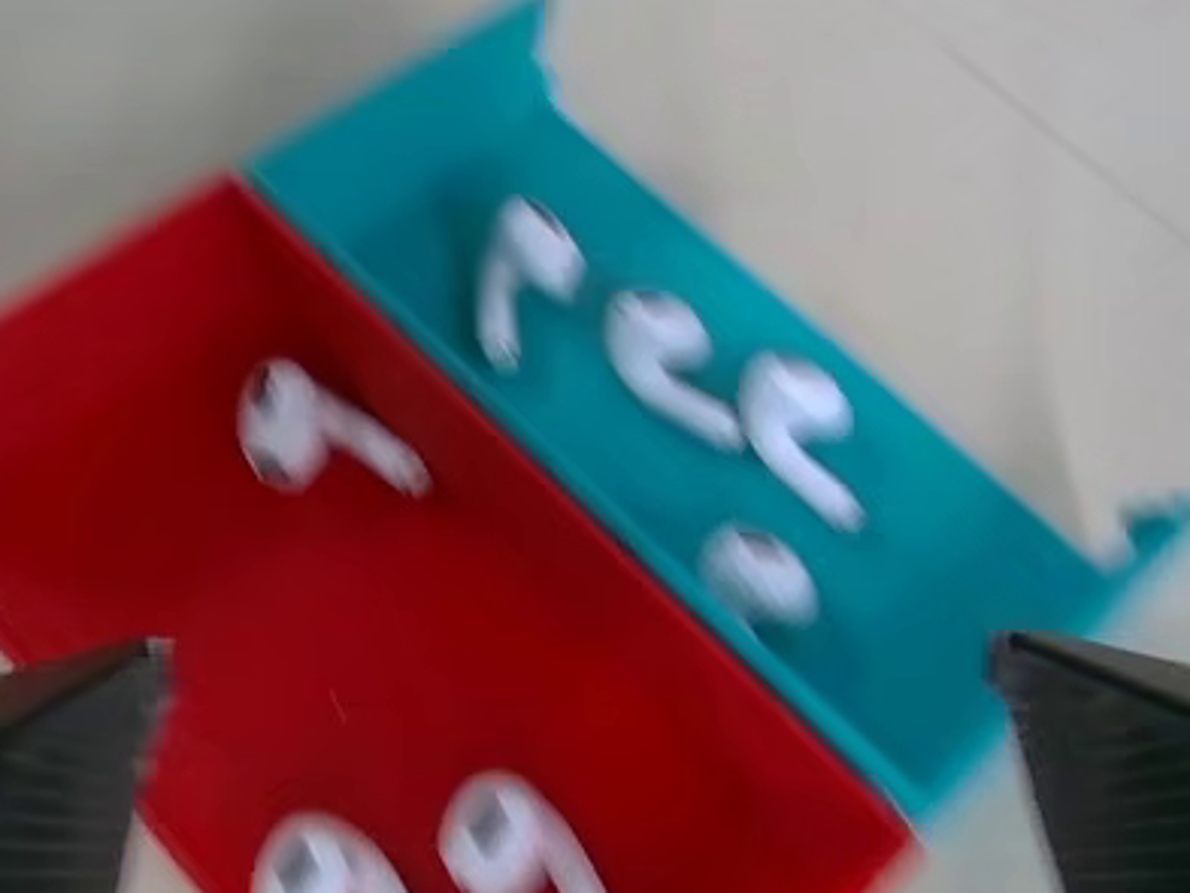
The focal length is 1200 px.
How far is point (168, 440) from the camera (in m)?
0.239
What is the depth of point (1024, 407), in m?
0.261
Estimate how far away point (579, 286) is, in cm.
26.1
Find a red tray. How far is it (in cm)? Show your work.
Location: (337, 676)
Endpoints: (170, 849), (576, 508)
Apparent size = √((576 − 170)² + (849 − 508)²) = 530 px
Real size ≈ 9.1 cm
Distance from the camera = focal length × real size / apparent size = 1200 × 9.1 / 530 = 20.6 cm
